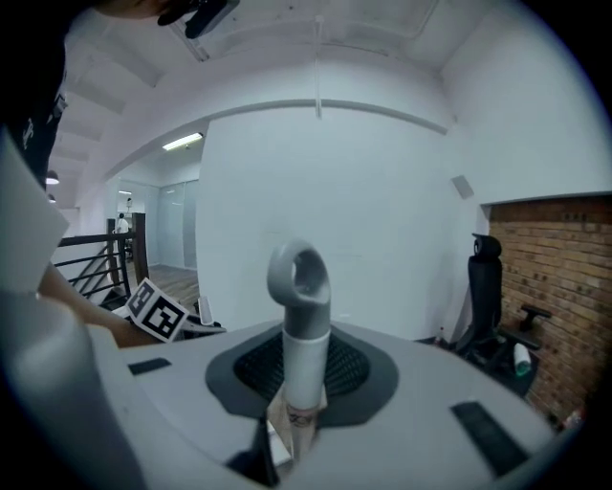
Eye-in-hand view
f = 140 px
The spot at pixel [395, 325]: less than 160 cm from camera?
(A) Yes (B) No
A
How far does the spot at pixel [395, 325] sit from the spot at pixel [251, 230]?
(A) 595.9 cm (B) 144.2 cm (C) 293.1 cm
B
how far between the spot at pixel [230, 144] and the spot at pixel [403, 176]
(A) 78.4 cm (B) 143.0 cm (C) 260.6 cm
B
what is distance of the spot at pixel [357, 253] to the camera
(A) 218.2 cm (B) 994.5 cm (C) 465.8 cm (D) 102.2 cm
D
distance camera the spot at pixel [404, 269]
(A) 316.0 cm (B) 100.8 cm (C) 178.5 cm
B
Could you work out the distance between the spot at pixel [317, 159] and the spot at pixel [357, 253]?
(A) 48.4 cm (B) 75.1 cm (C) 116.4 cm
B
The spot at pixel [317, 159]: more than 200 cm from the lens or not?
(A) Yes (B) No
B
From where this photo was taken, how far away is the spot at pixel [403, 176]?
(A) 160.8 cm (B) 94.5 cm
B
